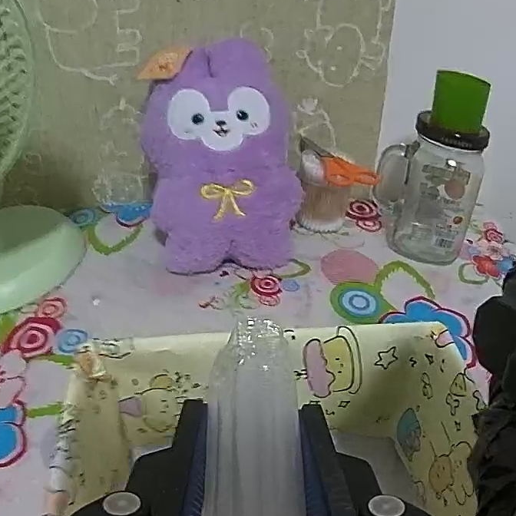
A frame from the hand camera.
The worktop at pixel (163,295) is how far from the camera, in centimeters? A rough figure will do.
41cm

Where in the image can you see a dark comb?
not found

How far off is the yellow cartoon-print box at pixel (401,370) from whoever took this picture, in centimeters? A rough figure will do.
26cm

